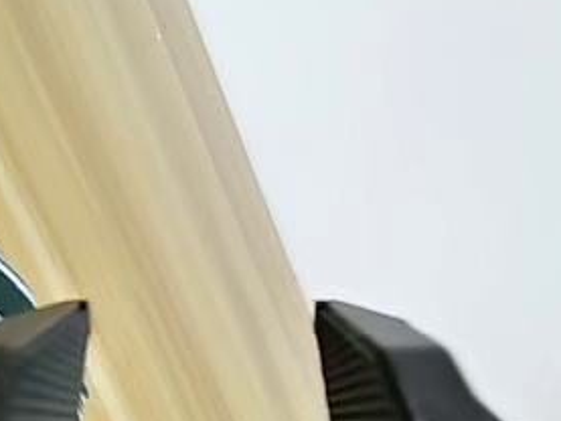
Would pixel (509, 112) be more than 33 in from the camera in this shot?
no

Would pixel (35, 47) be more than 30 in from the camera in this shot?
no

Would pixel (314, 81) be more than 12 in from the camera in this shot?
yes

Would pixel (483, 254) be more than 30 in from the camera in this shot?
no

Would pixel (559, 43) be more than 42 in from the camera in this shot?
no

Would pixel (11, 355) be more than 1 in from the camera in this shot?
yes

